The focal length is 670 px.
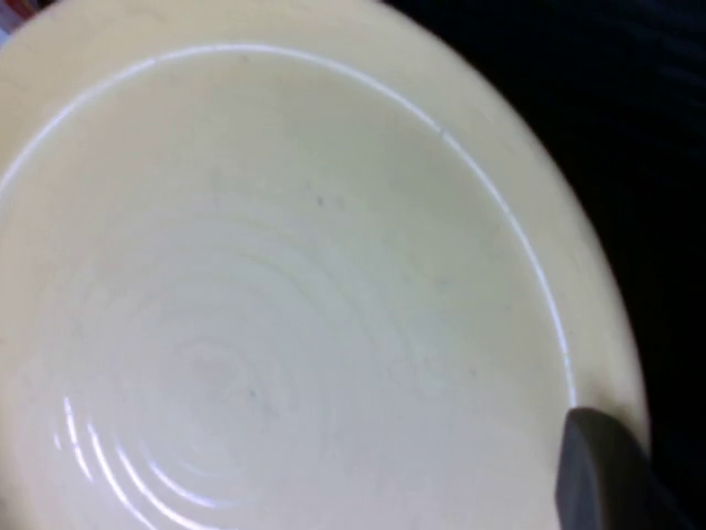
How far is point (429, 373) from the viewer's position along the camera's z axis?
145 millimetres

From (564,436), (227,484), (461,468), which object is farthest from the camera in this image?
(227,484)

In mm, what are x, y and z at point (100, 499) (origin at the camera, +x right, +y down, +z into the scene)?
(-70, 61, 188)

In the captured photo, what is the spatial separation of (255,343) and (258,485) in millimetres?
35

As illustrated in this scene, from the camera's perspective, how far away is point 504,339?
137 mm

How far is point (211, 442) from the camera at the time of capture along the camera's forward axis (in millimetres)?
174

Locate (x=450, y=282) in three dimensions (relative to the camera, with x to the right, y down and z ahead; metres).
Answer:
(0.021, 0.001, 0.142)

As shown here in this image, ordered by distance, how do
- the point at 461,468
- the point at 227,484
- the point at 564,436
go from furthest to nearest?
the point at 227,484, the point at 461,468, the point at 564,436

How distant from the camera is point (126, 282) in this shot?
184 mm

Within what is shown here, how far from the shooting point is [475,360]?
14.0cm

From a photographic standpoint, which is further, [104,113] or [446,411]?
[104,113]

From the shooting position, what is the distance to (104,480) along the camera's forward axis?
188 mm

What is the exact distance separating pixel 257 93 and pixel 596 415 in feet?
0.34

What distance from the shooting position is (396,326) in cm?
14.8

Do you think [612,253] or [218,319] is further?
[218,319]

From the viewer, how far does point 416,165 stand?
0.14m

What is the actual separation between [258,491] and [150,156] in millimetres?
91

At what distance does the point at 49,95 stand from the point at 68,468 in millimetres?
104

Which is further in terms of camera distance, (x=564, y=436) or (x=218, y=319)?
(x=218, y=319)

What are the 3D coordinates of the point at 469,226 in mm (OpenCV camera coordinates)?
(25, -11, 139)

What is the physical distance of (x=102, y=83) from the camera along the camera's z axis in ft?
0.59

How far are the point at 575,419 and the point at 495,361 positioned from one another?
28mm

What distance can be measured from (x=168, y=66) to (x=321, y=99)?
4.5 centimetres
